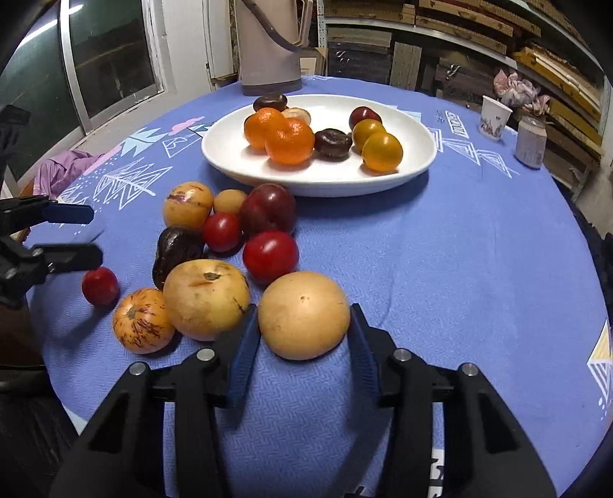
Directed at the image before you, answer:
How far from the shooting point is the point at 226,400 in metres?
0.061

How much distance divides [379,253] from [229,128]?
0.243 meters

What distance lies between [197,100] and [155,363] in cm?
64.0

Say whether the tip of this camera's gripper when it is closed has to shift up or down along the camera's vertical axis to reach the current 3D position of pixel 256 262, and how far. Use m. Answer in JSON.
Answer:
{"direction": "up", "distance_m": 0.031}

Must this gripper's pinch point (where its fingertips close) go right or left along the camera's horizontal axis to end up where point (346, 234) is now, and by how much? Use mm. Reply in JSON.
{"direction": "right", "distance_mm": 31}

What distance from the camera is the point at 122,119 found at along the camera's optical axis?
2.816 ft

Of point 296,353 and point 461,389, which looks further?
point 296,353

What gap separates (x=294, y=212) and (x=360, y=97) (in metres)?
0.441

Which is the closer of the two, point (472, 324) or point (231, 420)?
point (231, 420)

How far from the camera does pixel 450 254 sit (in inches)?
6.01

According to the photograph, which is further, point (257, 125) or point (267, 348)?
point (257, 125)

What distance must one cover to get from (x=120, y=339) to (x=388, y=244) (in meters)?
0.183

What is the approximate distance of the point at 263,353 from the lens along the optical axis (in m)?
0.116

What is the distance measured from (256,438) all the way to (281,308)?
0.068 metres

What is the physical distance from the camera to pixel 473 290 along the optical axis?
13.2 cm

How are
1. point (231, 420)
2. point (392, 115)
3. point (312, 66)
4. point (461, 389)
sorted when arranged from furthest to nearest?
point (312, 66)
point (392, 115)
point (231, 420)
point (461, 389)

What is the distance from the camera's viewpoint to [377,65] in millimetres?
1016

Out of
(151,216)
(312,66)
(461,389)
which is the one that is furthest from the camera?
(312,66)

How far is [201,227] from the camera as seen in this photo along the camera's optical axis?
0.502 ft

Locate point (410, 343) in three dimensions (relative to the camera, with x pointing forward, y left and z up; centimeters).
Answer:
(11.5, -6.0, -5.1)

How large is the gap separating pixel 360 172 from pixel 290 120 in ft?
0.269

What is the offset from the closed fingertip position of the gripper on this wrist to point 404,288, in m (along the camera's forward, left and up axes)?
(0.009, -0.063, 0.014)

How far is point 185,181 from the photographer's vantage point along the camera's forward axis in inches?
9.06

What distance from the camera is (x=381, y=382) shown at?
0.066 meters

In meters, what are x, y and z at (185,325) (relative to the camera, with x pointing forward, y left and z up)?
(0.096, 0.055, -0.034)

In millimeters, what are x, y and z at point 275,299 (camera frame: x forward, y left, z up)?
(106, 13, -22)

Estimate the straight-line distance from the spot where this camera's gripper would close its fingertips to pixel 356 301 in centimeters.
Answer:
3.2
